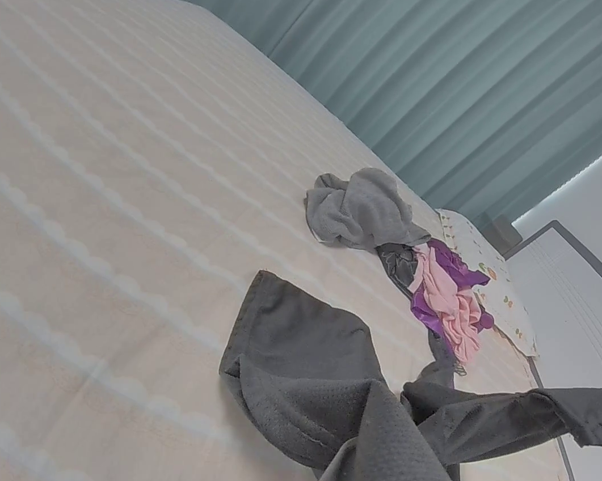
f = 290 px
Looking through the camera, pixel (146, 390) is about 0.20 meters away.
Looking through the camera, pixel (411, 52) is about 1.35 meters away.
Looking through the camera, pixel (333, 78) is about 1.54 meters away.
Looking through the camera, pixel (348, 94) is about 1.55 meters away.
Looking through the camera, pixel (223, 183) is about 0.43 meters away.
